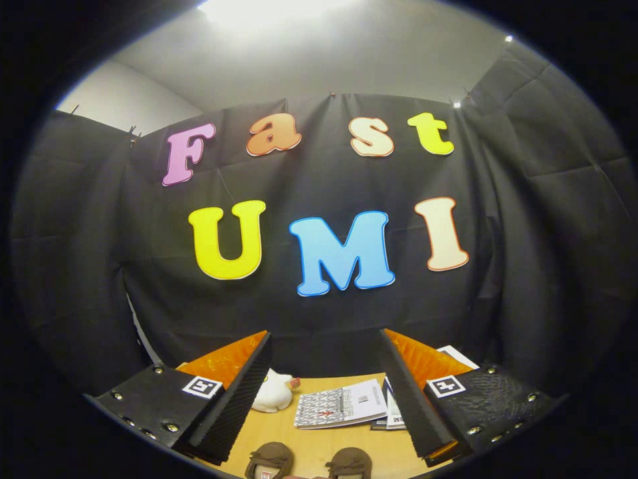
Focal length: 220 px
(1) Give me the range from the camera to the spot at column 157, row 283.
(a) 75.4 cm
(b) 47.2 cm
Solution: a
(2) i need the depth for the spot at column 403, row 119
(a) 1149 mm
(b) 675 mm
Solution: b
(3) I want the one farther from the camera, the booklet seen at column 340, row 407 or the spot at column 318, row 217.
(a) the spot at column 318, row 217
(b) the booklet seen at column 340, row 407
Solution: a
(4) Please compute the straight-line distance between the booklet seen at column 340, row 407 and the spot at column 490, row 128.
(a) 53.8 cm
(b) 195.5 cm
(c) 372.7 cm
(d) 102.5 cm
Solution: d
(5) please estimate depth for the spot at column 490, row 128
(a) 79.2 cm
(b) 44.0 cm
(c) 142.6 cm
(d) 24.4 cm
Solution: b
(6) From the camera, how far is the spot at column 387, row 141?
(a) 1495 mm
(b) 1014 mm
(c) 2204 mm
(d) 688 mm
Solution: d
